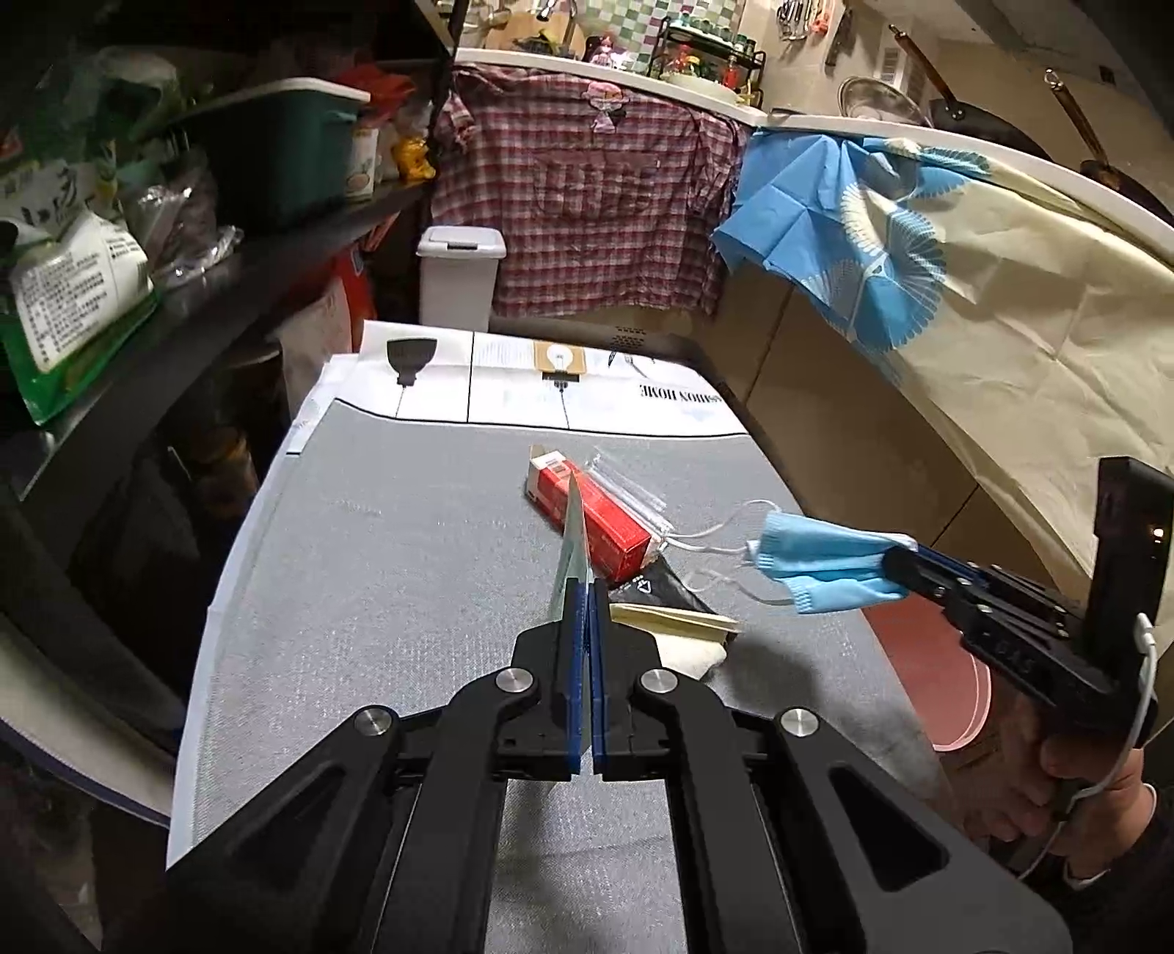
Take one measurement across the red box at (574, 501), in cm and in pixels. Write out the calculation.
Physical size ~ 11.1 cm
Opposite edges: (532, 459), (641, 568)
Size in pixels = sqrt((641 - 532)**2 + (568 - 459)**2) = 154 px
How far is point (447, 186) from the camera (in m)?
0.91
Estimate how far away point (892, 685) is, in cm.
25.5
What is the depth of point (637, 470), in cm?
40.0
